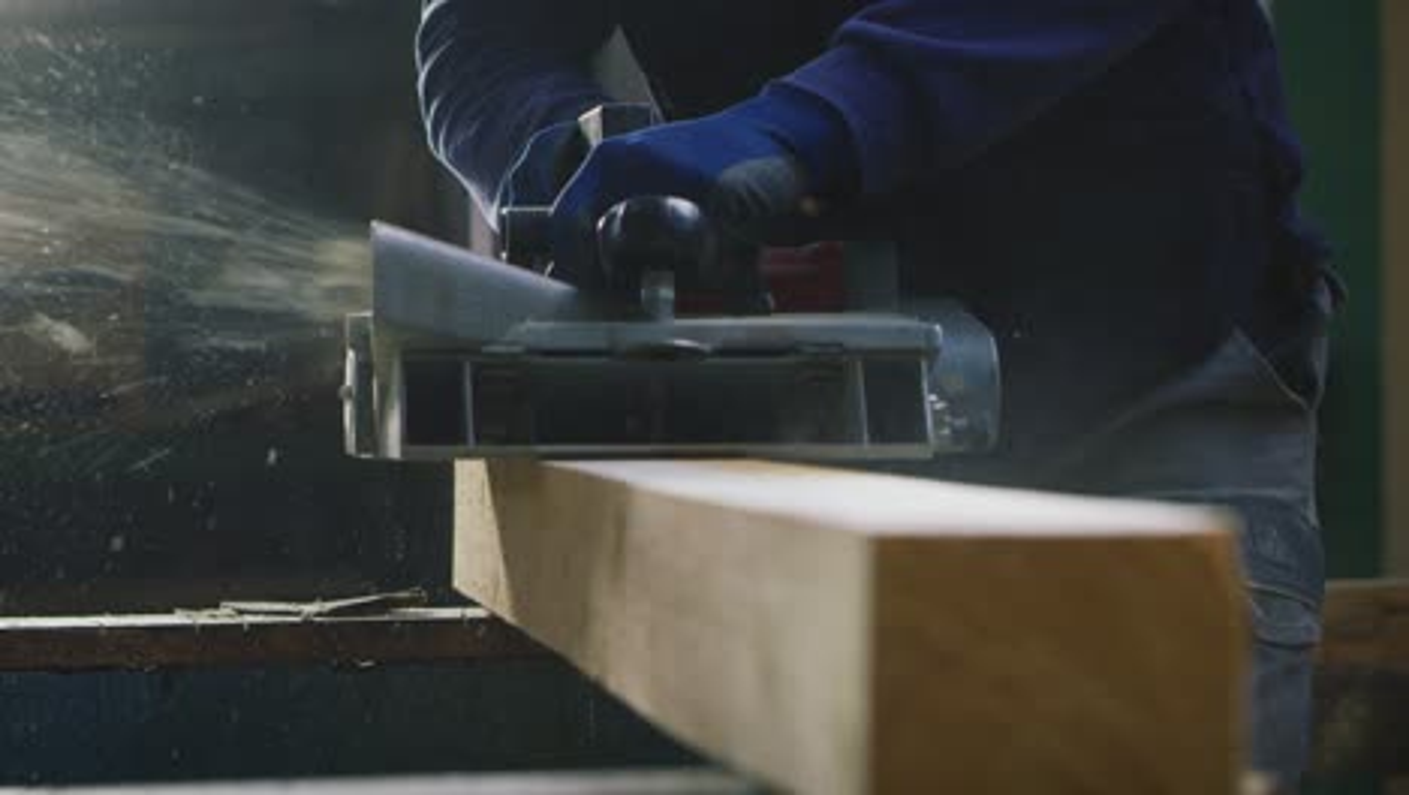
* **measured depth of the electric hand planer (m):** 1.65
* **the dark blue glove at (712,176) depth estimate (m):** 1.72
